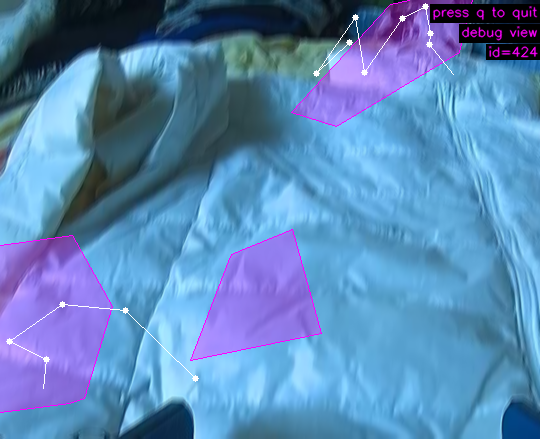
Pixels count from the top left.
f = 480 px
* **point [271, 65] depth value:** 587 mm.
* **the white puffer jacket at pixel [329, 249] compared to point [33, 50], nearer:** The white puffer jacket at pixel [329, 249].
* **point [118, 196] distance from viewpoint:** 280 mm.
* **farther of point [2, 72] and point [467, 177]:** Point [2, 72].
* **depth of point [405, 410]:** 169 mm.
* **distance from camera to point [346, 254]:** 234 mm.
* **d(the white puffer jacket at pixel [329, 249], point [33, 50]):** 794 mm.
